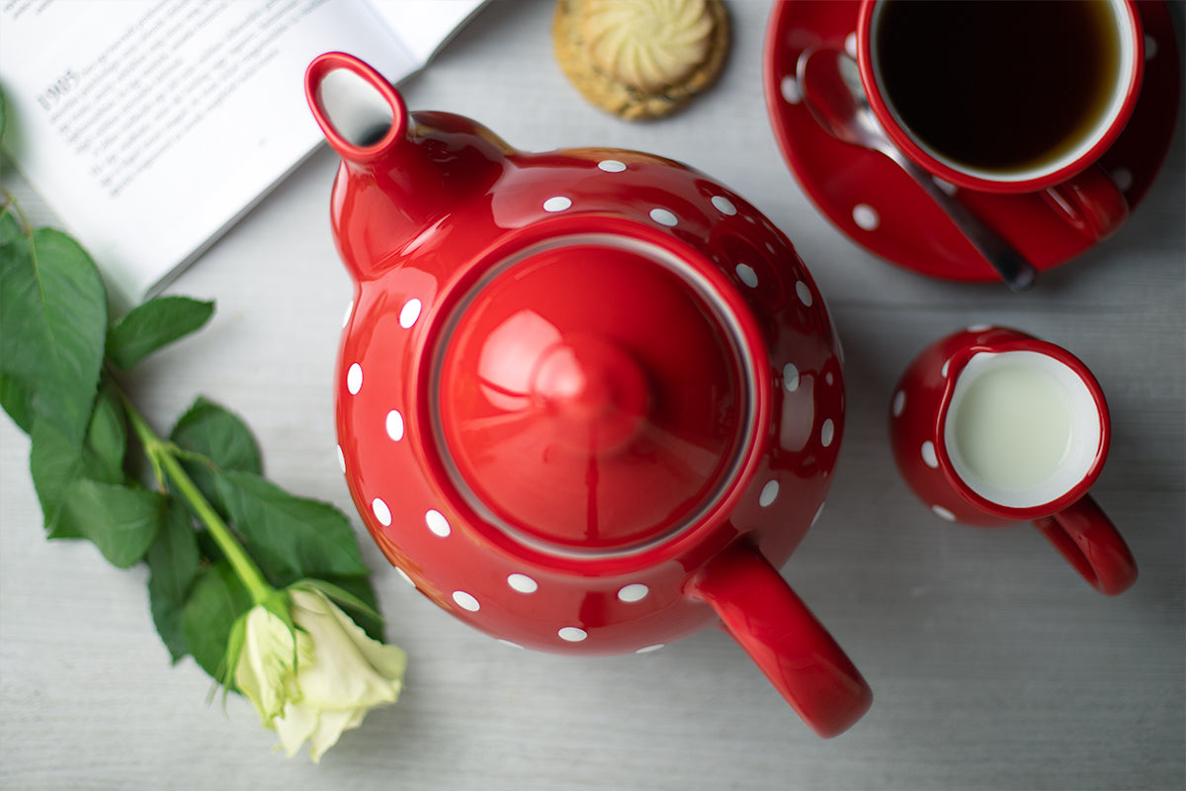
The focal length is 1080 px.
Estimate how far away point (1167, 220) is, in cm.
42.2
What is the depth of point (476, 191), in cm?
30.5
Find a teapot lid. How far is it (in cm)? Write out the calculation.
Location: (595, 394)
Endpoints: (439, 446), (752, 344)
Size in the image = √((752 − 439)² + (446 − 344)²) = 329 px
Real size ≈ 8.2 cm
Distance from the camera = focal length × real size ÷ size in the image = 1080 × 8.2 ÷ 329 = 26.9 cm
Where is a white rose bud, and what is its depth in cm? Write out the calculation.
Location: (314, 671)
Endpoints: (242, 644), (393, 701)
Size in the image = √((393 − 242)² + (701 − 644)²) = 161 px
Real size ≈ 5.7 cm
Distance from the camera = focal length × real size ÷ size in the image = 1080 × 5.7 ÷ 161 = 38.2 cm
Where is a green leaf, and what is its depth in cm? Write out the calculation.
Location: (172, 576)
Endpoints: (173, 663), (177, 501)
Size in the image = √((177 − 173)² + (663 − 501)²) = 162 px
Real size ≈ 6.1 cm
Distance from the camera = focal length × real size ÷ size in the image = 1080 × 6.1 ÷ 162 = 40.7 cm
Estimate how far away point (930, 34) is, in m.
0.392
